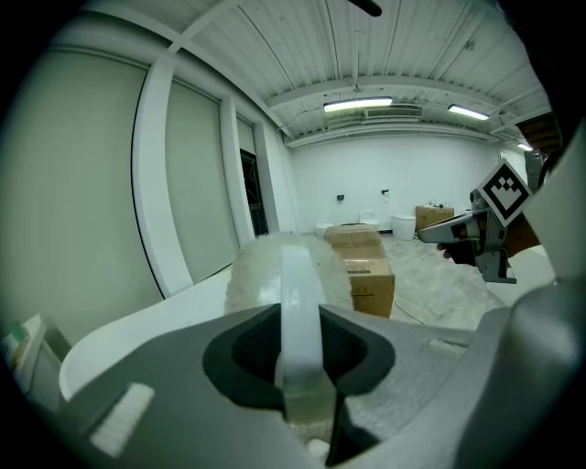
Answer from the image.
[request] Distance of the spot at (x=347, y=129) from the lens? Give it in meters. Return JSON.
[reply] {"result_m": 2.32}
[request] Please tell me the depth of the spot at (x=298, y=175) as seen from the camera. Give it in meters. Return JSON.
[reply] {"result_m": 3.22}
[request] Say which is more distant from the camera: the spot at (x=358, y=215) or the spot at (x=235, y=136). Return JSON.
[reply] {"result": "spot at (x=358, y=215)"}
